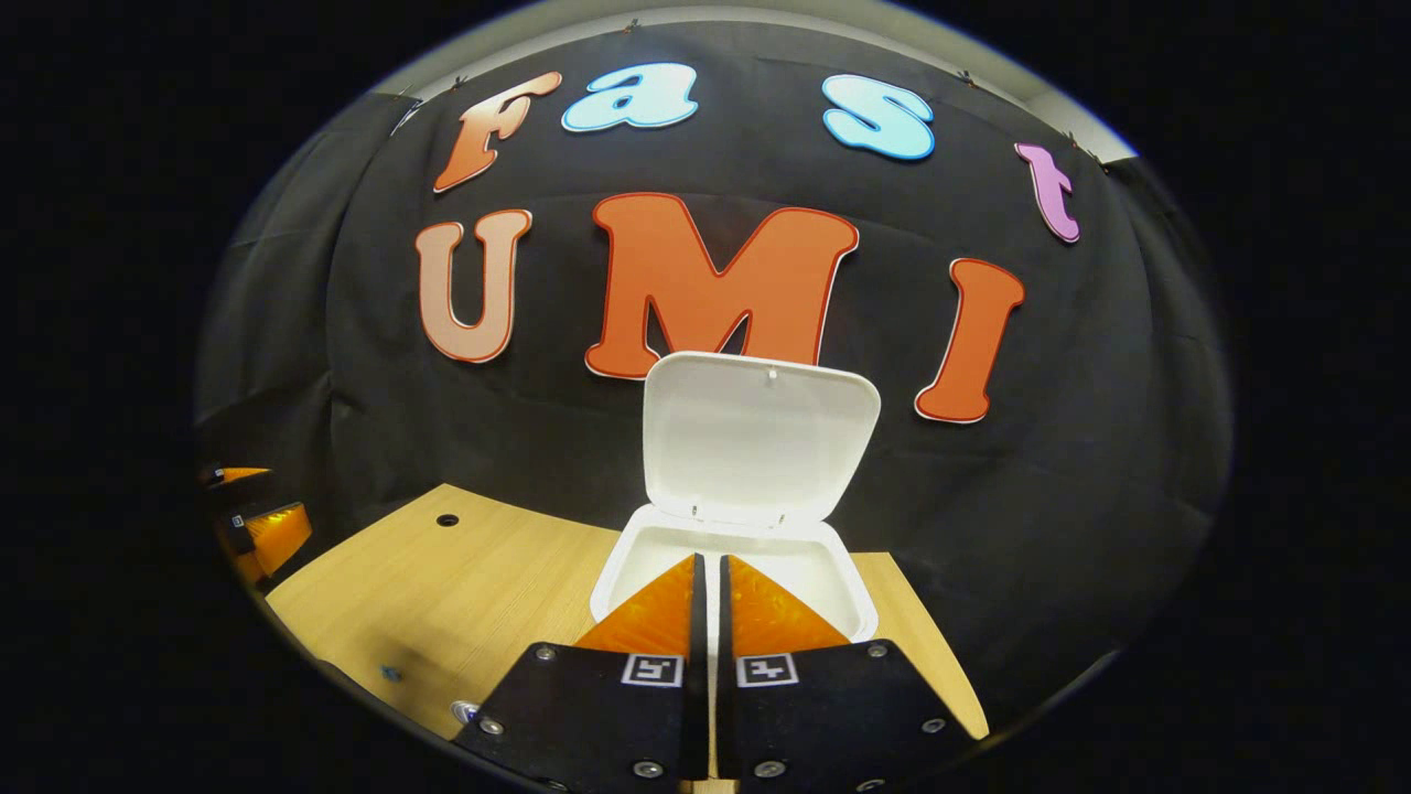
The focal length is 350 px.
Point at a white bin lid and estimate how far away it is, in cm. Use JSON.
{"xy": [756, 422], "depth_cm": 28.1}
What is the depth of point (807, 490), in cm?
30.5
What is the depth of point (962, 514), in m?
0.488
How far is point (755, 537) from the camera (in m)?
0.308
